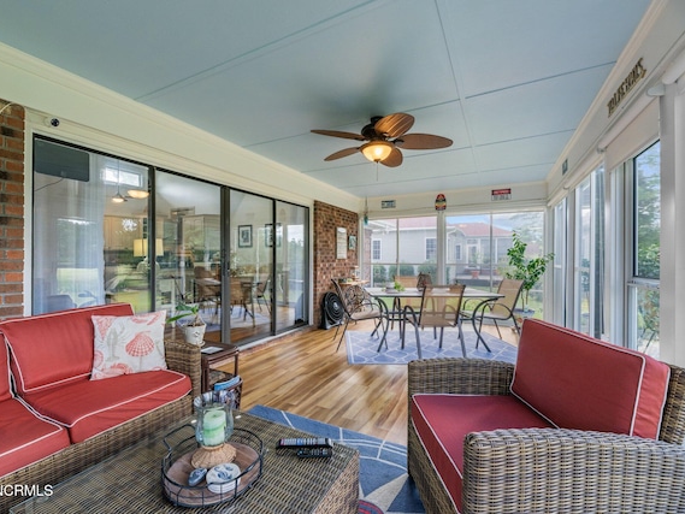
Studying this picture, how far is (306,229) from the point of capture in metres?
5.17

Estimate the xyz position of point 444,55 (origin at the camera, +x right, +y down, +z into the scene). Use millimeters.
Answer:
(644, -1274, 2006)

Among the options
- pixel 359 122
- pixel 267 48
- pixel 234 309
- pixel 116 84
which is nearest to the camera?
pixel 267 48

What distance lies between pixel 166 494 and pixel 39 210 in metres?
2.27

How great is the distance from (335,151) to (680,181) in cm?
291

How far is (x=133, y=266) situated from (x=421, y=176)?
158 inches

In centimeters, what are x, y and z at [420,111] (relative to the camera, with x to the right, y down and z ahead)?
(68, -127, 275)

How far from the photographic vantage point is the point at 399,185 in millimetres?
5536

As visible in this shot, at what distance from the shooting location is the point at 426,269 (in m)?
6.33

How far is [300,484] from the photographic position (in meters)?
1.06

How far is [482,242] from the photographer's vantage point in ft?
19.6

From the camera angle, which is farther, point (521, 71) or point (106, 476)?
point (521, 71)

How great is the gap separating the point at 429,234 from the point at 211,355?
500 centimetres

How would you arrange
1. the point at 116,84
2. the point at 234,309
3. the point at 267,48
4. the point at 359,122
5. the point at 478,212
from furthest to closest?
the point at 478,212 > the point at 234,309 > the point at 359,122 > the point at 116,84 > the point at 267,48

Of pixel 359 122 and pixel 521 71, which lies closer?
pixel 521 71

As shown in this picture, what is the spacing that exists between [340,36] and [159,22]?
1.00 metres

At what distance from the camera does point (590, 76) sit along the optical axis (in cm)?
229

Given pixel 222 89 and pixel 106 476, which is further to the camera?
pixel 222 89

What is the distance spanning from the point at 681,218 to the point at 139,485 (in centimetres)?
246

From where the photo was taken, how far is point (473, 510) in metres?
0.91

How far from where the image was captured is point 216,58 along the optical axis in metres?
2.00

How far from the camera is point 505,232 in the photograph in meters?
5.81

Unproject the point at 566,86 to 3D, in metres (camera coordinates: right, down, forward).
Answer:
(1.67, -1.28, 2.41)
